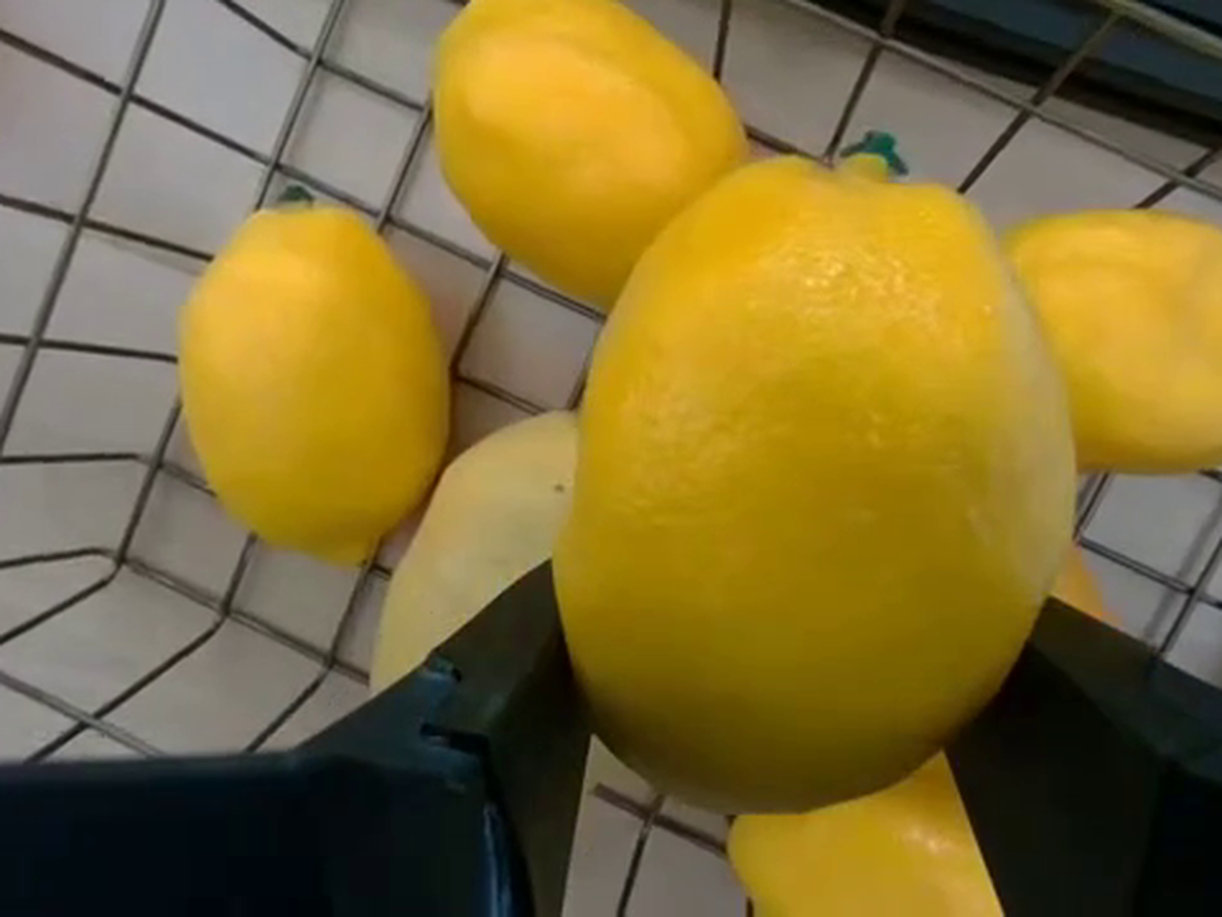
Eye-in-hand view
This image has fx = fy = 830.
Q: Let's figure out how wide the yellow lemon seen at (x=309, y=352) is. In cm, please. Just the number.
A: 4.8
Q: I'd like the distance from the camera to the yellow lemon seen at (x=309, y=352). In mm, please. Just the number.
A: 148
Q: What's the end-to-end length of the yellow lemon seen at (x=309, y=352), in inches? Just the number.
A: 2.6
